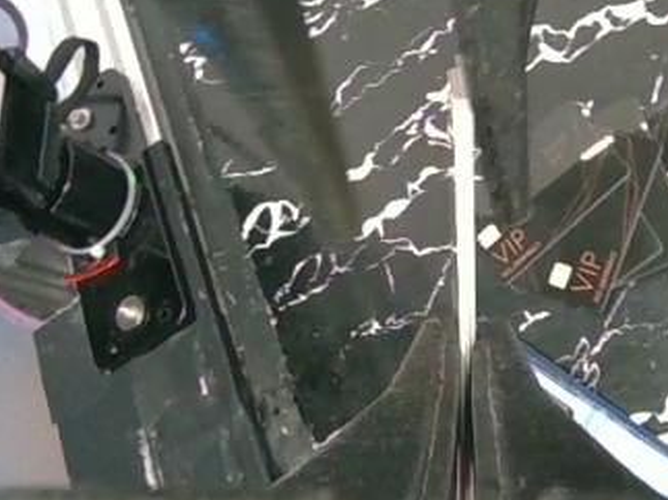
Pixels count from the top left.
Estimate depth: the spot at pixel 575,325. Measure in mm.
411 millimeters
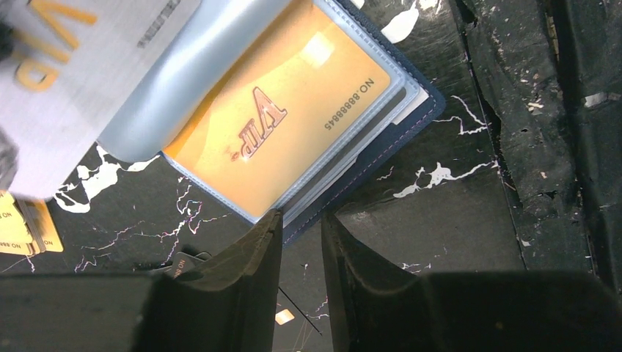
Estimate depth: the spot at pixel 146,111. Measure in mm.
126 millimeters
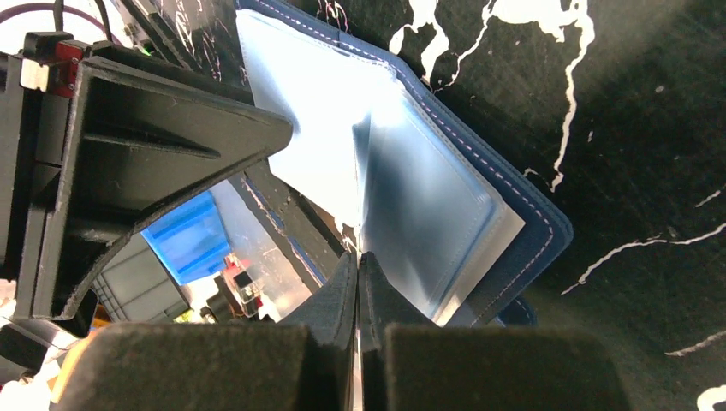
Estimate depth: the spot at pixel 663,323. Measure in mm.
98 millimeters
